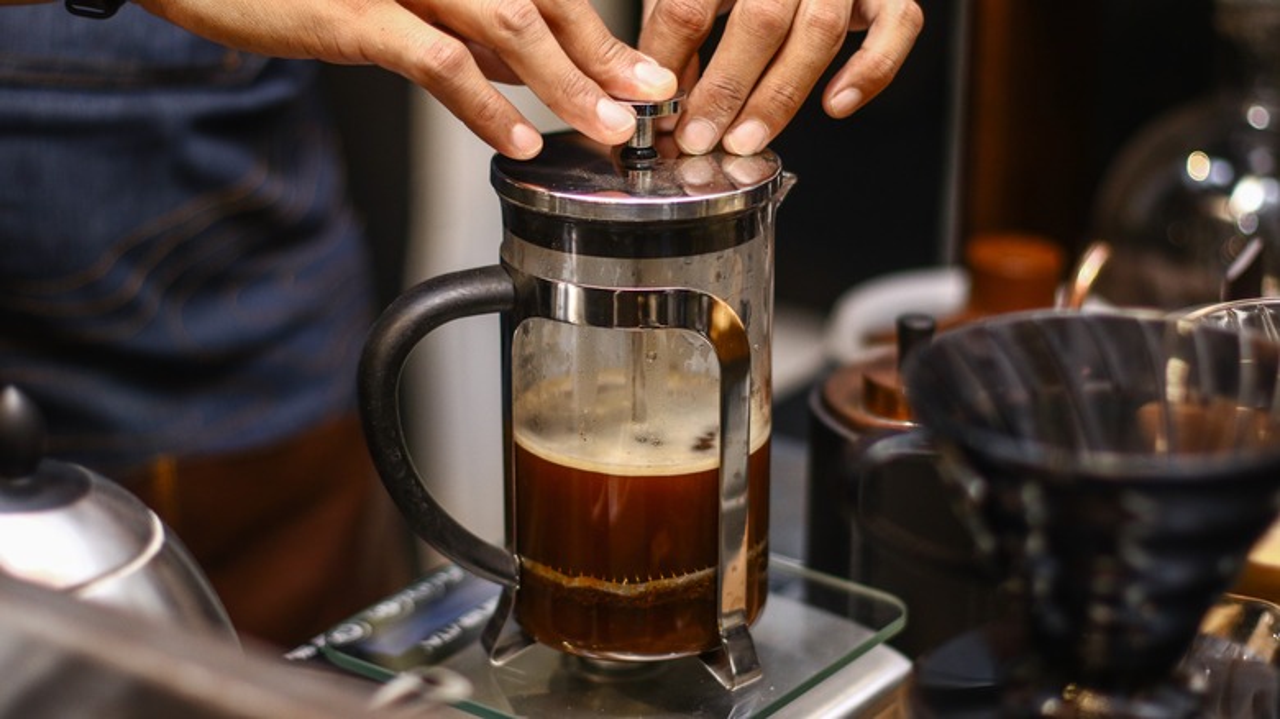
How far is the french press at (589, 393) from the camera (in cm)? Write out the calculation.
Edge pixels: (633, 103), (633, 664)
Actual size ≈ 26.7 cm
Size in the image = 664 - 103 = 561 px
Focal length ≈ 1550 px
Distance = focal length × actual size / size in the image = 1550 × 26.7 / 561 = 73.8 cm
